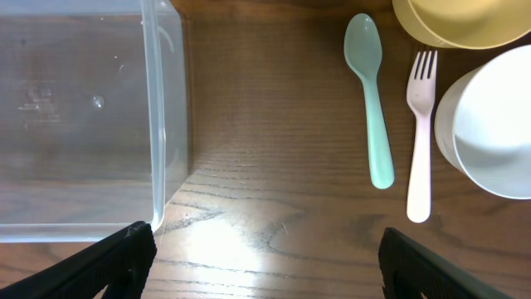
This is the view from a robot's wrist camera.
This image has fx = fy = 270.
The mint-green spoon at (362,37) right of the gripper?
yes
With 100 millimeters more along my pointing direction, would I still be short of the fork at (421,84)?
yes
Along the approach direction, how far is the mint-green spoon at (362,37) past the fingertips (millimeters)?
about 185 millimeters
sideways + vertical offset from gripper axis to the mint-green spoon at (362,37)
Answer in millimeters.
86 millimeters to the right / 62 millimeters up
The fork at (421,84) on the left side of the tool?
no
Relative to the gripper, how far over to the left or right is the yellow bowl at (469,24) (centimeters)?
18.2 centimeters to the right
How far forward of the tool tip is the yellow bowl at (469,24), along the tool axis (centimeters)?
about 19.1 centimeters
